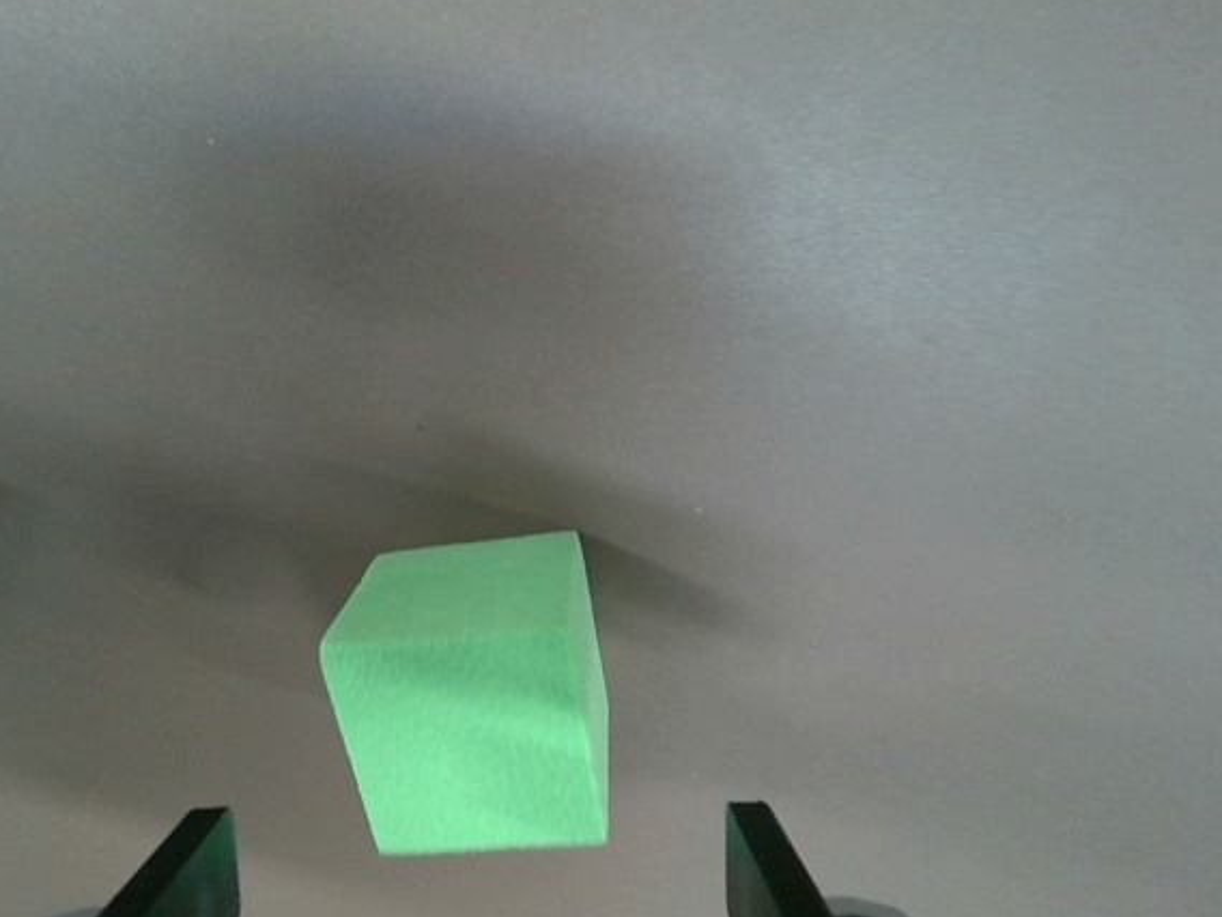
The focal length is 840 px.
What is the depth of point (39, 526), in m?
0.254
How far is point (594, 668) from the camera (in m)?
0.224
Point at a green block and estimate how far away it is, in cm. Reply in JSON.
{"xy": [459, 653], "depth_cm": 18.8}
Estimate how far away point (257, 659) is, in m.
0.262
